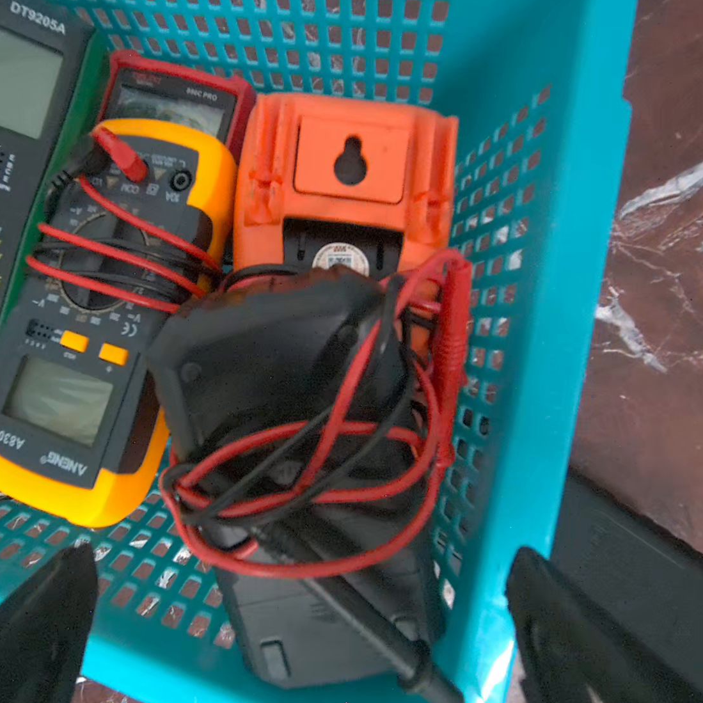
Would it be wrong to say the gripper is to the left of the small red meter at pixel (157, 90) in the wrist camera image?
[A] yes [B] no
A
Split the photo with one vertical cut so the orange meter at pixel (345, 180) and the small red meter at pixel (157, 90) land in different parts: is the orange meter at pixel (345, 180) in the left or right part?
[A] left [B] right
B
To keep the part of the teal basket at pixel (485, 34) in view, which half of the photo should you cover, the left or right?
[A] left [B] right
A
